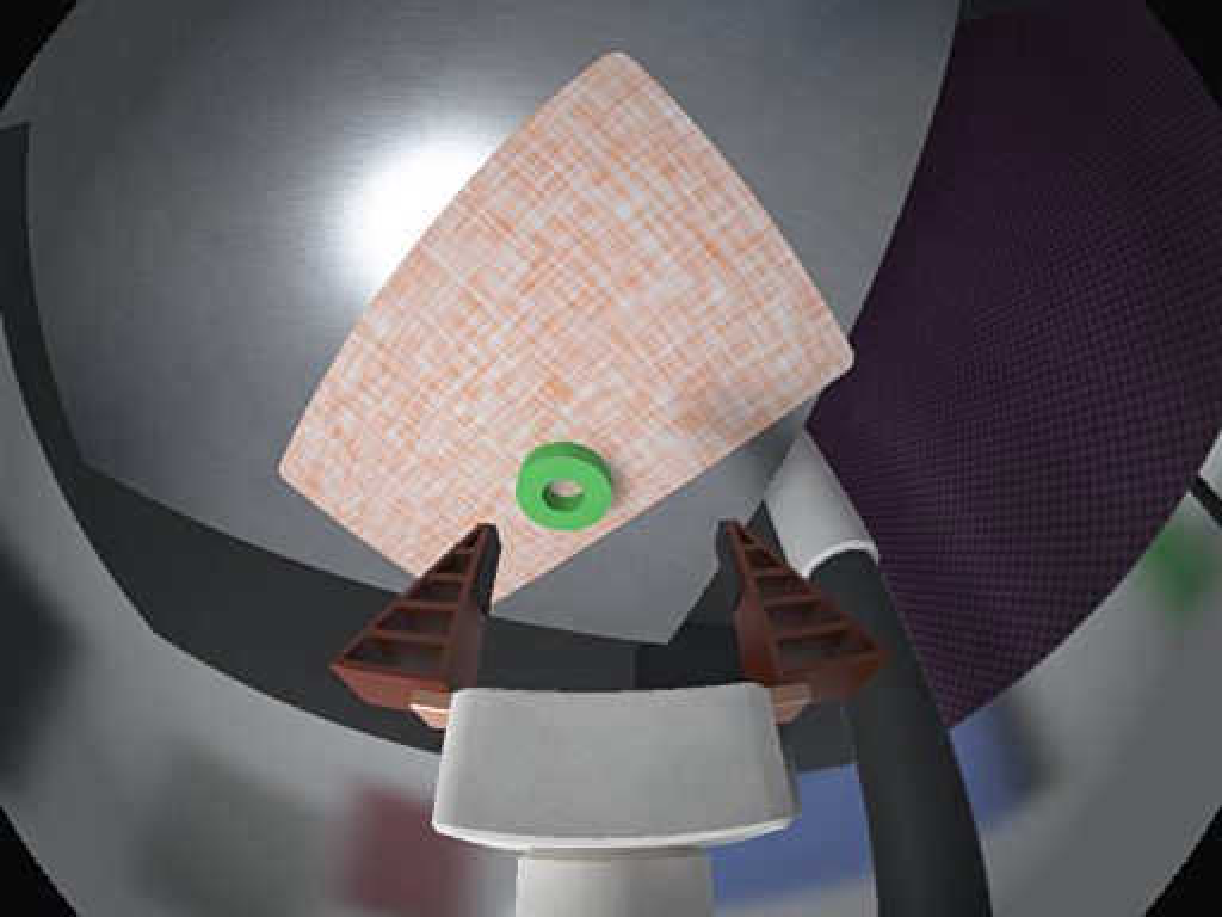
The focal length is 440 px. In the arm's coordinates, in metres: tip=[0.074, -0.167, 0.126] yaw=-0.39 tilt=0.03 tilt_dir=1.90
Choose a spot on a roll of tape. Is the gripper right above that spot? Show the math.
Roll of tape: at (564, 466)
Spot straight below the gripper: (610, 364)
Gap right in the image ≈ -0.033 m
Gap up in the image ≈ -0.068 m
Image right, in the arm's axes = (cos(yaw), sin(yaw)) = (cos(-0.39), sin(-0.39)) = (0.925, -0.380)
Image up, in the arm's axes = (-sin(yaw), cos(yaw)) = (0.380, 0.925)
Move = gap right × image right + gap up × image up = -0.033 × (0.925, -0.380) + (-0.068) × (0.380, 0.925) = (-0.056, -0.050) m
Goal = tip + move = (0.074, -0.167) + (-0.056, -0.050) = (0.018, -0.217) m
Length of the move = √((-0.056)² + (-0.050)²) = 0.075 m
Lined up (within 0.02 m)? 0.075 ≥ 0.02, so no
